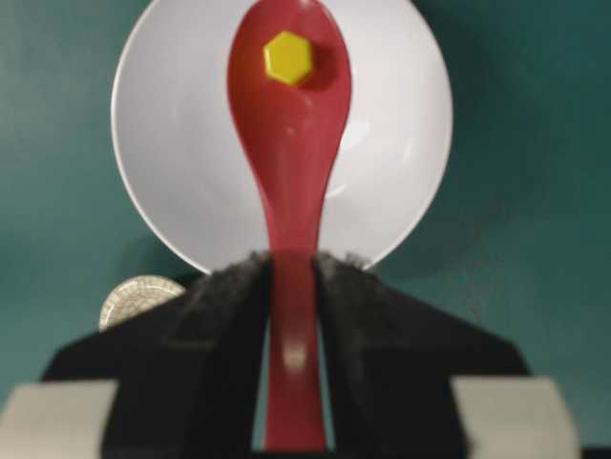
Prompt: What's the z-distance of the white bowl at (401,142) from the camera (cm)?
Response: 29.9cm

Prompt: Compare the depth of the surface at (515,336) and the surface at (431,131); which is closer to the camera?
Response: the surface at (431,131)

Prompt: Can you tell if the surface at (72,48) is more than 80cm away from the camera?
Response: nope

